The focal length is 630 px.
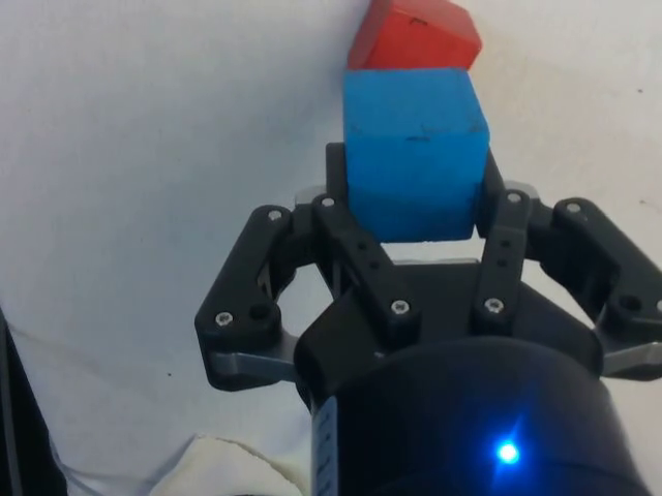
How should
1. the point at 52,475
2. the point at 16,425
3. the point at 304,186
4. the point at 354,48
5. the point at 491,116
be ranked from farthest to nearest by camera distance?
the point at 52,475 → the point at 16,425 → the point at 304,186 → the point at 491,116 → the point at 354,48

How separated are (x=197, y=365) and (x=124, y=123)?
0.738 feet

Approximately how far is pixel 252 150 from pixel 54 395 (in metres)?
0.31

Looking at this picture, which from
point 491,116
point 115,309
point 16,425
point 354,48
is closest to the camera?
point 354,48

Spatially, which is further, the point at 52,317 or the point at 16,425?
the point at 16,425

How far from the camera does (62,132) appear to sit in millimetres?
391

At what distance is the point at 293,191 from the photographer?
41.8 cm

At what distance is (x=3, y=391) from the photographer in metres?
0.48

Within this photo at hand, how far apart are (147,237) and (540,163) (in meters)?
0.27

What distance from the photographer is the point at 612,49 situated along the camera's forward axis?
1.166 ft

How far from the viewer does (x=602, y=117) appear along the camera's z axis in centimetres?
38.3

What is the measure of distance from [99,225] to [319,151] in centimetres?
16.3

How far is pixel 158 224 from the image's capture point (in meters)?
0.44

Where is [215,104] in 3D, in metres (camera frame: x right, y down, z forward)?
(-0.070, -0.093, 0.378)

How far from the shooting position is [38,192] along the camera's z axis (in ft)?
1.37

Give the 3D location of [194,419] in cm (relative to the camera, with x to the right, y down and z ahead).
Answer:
(-12.6, 14.6, 57.7)

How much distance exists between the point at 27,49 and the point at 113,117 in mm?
57

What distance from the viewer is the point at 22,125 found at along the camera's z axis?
388mm

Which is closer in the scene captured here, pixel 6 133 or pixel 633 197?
pixel 6 133

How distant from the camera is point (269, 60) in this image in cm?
36.1

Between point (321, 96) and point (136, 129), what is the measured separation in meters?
0.12

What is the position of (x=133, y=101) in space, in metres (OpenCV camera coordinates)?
(-0.119, -0.094, 0.377)
